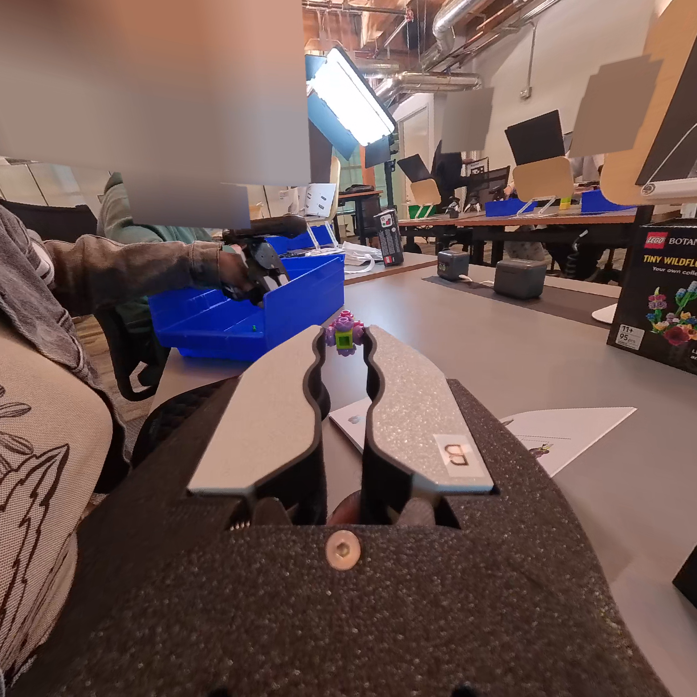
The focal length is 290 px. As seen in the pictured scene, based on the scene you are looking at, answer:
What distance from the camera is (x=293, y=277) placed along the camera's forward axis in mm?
638

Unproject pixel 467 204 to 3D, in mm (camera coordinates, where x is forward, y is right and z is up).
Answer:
(2928, 1190, 1445)

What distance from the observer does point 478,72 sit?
187.60 inches

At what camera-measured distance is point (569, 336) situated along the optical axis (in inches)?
14.89

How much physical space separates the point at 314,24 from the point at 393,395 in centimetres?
590.1

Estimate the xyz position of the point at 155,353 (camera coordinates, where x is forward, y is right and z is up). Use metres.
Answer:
(1.017, -0.672, -0.017)

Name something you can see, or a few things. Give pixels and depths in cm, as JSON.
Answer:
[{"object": "table", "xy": [490, 339], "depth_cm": 39.9}, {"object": "black set box", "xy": [664, 294], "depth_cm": 28.8}, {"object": "open instruction booklet", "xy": [558, 433], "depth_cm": 17.0}]

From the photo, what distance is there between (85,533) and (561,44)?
6.06 meters

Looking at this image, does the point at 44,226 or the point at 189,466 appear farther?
the point at 44,226

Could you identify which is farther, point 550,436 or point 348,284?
point 348,284

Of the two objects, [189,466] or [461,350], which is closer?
[189,466]

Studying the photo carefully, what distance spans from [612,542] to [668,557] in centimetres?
2.3

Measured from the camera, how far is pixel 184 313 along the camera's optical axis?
0.49 m

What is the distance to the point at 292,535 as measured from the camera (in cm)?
5.2

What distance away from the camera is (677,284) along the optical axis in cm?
27.6

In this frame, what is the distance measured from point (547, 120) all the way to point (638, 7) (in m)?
3.53

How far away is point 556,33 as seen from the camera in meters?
3.75

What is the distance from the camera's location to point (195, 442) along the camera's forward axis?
73 millimetres
